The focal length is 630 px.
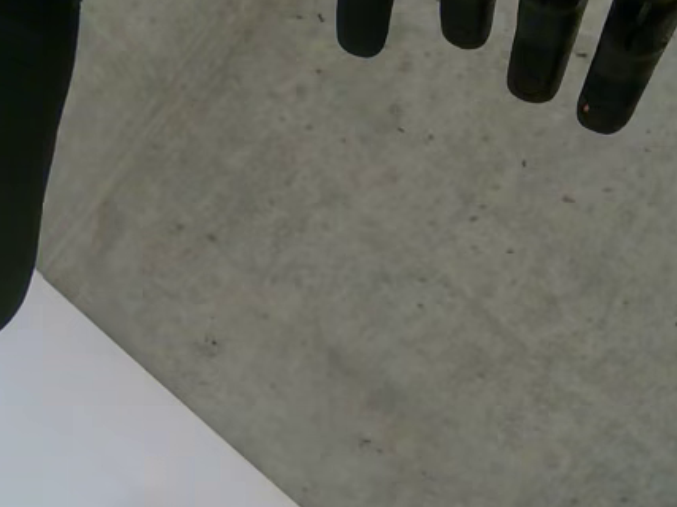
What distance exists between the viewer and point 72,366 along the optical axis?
61.9 centimetres

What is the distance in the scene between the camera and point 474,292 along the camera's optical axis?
0.660m

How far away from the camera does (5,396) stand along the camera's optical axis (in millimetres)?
514

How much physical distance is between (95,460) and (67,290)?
0.866 ft

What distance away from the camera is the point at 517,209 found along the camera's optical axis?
65.0 centimetres

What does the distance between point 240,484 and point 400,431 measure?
0.180m

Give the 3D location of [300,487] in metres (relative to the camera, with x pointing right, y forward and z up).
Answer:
(-0.043, 0.698, -0.265)

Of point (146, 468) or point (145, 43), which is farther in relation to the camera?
point (145, 43)

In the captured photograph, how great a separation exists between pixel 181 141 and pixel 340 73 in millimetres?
190

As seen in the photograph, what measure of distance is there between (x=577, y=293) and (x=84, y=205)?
0.552m

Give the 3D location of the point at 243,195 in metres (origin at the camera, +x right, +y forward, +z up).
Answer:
(-0.104, 0.691, 0.063)

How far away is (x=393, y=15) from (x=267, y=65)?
14.4 cm

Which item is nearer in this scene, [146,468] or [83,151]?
[146,468]

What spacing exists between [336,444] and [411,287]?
0.195 metres

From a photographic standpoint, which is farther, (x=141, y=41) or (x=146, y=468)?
(x=141, y=41)

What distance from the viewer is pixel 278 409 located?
0.698 meters

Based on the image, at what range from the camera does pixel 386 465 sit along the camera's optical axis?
68.4 cm

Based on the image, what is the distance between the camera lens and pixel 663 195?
24.70 inches

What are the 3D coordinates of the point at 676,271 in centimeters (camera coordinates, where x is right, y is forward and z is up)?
(34.3, 62.9, -1.9)

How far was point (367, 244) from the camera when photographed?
0.674m

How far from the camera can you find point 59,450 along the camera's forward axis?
50.5 cm
